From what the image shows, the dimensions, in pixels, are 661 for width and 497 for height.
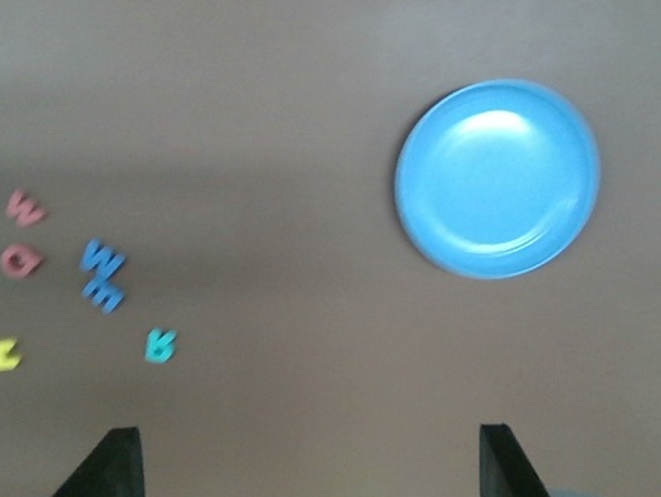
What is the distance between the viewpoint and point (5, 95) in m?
0.57

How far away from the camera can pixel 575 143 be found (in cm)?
55.3

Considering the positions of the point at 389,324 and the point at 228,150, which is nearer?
the point at 228,150

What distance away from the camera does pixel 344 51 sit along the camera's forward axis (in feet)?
1.81

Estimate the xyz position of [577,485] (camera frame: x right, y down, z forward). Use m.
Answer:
(0.291, 0.279, 0.674)

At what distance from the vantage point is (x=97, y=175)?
0.59 metres

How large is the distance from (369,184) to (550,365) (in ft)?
0.94

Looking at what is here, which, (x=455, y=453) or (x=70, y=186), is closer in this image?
(x=70, y=186)

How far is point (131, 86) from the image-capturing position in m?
0.56

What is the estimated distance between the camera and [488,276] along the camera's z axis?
0.59 m

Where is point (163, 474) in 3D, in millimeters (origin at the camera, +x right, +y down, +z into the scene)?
(-194, 262, 683)

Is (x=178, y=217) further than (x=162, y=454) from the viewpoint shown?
No

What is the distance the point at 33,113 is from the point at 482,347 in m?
0.53

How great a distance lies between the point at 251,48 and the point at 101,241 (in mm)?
254

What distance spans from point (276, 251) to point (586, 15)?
38.8 centimetres

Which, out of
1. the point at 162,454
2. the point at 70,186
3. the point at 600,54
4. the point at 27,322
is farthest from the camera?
the point at 162,454

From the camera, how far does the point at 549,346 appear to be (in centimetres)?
62.8

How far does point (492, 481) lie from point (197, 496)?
630mm

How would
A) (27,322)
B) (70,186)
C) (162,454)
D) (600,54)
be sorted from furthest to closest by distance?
(162,454) > (27,322) > (70,186) > (600,54)

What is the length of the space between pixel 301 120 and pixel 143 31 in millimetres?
175

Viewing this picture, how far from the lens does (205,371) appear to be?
647 mm

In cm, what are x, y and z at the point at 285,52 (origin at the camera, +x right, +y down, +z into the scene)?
(-4.4, -19.1, 55.3)

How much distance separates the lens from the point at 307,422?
0.66 metres
